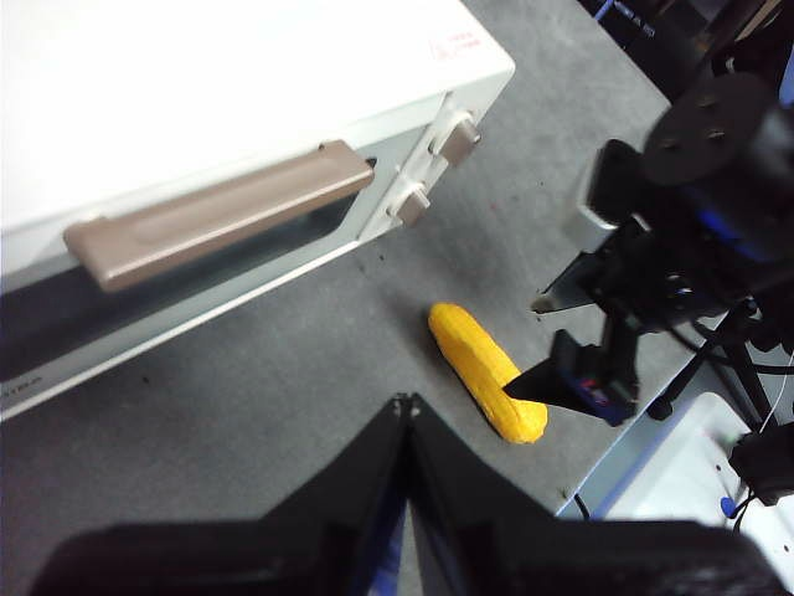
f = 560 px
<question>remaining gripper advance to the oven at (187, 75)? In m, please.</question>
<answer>0.161 m</answer>
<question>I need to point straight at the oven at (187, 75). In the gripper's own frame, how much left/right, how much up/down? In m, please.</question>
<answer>left: 0.096 m, up: 0.076 m</answer>
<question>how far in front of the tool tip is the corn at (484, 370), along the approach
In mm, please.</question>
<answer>294 mm</answer>
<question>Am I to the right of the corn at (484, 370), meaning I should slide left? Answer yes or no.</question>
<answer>no</answer>
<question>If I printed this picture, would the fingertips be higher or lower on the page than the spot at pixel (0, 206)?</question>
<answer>lower</answer>
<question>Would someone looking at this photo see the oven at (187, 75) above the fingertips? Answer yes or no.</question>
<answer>yes</answer>
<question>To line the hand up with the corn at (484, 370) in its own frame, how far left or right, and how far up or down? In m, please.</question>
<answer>right: 0.061 m, down: 0.139 m</answer>
